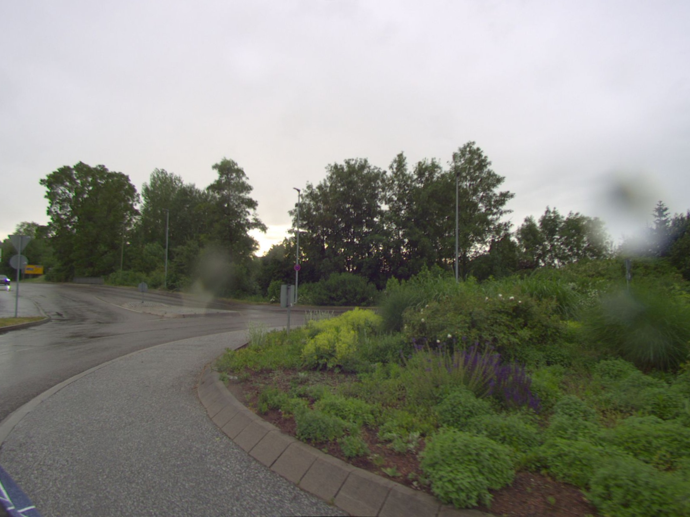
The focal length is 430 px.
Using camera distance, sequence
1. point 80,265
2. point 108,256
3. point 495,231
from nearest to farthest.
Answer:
point 495,231, point 80,265, point 108,256

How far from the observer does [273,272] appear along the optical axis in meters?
37.1

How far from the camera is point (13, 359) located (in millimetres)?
8847

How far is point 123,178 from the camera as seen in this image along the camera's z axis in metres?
72.3

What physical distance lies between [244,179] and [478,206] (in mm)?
20187

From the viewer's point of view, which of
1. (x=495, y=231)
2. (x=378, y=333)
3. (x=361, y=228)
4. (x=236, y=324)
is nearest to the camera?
(x=378, y=333)

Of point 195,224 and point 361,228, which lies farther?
point 195,224

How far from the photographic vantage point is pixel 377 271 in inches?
1300

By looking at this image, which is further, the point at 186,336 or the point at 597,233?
the point at 597,233

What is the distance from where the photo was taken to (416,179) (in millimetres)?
32719

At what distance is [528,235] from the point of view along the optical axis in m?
41.9

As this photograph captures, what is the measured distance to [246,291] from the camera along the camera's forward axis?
34.1 meters

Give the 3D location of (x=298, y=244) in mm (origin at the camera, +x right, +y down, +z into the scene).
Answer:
(-3971, -1188, 36567)

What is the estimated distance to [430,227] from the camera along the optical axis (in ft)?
107

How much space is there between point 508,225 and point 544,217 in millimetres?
12493

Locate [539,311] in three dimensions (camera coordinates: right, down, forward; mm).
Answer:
(2822, 745, 6332)

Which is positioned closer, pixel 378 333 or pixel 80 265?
pixel 378 333

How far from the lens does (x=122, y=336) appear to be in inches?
507

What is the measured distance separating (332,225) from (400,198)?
5808mm

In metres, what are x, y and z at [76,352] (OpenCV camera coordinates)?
(-6.06, 2.06, 9.53)

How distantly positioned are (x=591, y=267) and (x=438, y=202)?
13267 millimetres

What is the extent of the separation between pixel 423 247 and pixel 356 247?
17.2 feet

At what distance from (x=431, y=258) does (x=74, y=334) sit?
22.5 metres
